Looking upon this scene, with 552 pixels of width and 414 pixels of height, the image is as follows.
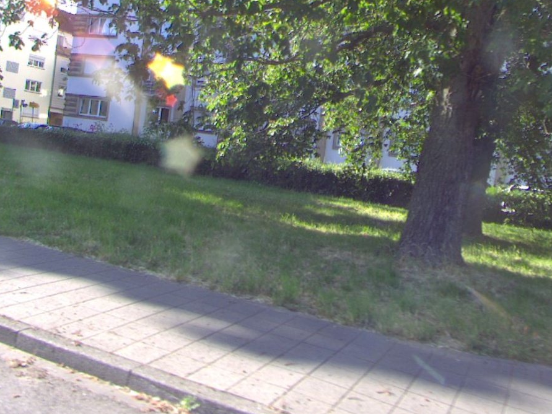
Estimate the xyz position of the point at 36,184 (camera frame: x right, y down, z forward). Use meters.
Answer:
(-5.04, -0.46, 12.71)

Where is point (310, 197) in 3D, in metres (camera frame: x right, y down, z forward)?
(1.18, -0.34, 21.22)

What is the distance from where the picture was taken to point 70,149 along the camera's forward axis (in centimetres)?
2780

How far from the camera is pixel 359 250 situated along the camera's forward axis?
9566 mm

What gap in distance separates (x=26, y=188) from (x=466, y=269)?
26.2 feet

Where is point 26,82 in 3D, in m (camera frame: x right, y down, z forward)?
(-28.11, -13.54, 67.08)

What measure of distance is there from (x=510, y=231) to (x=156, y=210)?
12.4 m

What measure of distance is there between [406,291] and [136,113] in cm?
4109

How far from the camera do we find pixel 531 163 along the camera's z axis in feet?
53.7

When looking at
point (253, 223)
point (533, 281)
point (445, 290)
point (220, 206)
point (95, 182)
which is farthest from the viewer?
point (95, 182)

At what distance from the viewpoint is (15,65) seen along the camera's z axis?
6516 cm

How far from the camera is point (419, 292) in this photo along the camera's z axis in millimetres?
7048

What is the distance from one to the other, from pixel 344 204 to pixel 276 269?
13868mm

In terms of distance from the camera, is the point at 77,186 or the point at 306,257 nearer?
the point at 306,257

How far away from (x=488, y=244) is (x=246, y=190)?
8.89 m

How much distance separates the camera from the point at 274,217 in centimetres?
1311

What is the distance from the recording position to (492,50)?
23.5ft

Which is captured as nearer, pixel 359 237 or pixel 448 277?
pixel 448 277

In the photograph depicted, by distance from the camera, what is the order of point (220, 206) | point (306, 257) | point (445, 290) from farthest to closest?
point (220, 206) > point (306, 257) > point (445, 290)

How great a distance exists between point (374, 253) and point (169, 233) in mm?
3001

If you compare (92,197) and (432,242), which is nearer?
(432,242)

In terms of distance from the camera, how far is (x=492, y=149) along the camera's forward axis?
14795 mm

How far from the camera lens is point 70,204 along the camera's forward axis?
1080 cm
